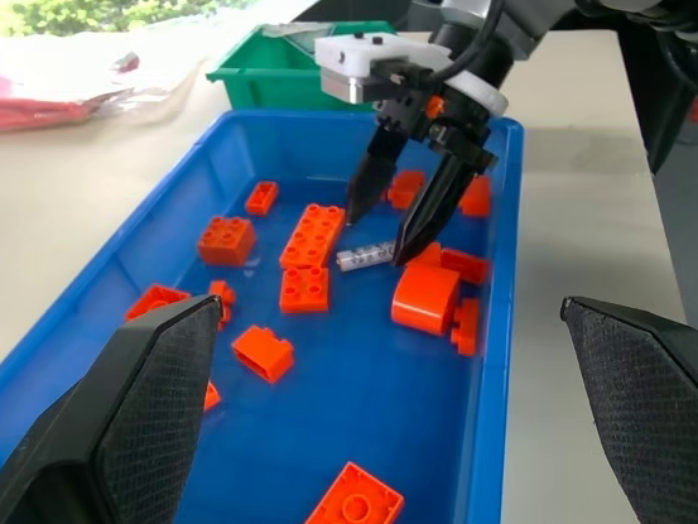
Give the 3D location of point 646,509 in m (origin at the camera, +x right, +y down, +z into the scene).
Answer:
(0.044, 0.037, 0.072)

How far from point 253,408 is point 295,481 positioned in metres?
0.048

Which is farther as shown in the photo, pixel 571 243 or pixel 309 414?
pixel 571 243

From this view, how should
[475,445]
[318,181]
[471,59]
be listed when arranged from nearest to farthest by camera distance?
[475,445], [471,59], [318,181]

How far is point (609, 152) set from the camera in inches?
16.28

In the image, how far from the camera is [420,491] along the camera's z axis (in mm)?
215

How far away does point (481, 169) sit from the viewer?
274mm

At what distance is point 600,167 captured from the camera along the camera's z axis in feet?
1.305

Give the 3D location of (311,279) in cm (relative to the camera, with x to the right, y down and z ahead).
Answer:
(-2.3, 1.1, 30.5)

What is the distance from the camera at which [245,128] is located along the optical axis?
0.390 m

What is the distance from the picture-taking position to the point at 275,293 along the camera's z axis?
1.026ft

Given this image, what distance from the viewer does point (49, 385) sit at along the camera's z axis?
9.36 inches

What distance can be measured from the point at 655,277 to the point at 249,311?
0.830 feet

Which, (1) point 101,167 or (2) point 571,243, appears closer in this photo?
(2) point 571,243

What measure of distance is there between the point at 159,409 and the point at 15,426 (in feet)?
0.667

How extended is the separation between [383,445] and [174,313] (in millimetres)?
177

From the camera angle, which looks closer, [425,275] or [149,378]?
[149,378]

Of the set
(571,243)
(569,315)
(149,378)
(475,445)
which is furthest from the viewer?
(571,243)

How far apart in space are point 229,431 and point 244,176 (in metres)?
0.219

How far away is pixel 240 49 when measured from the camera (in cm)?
46.4

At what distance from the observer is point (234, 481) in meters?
0.227

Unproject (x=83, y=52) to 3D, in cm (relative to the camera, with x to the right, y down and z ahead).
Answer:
(-32.8, -25.9, 61.4)

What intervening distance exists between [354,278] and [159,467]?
25.0 centimetres
